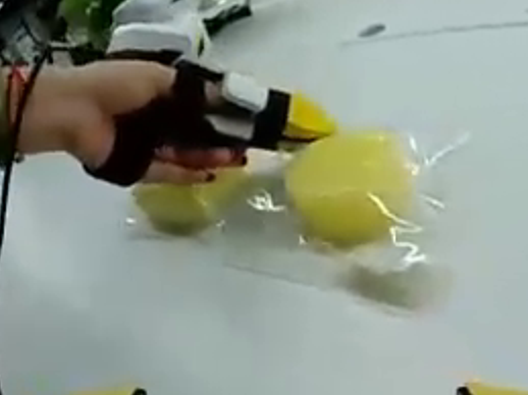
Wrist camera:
Before I pick it up, is the round bright-yellow silicone block near x=349, y=180 wider than 6 inches? Format: JSON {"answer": false}
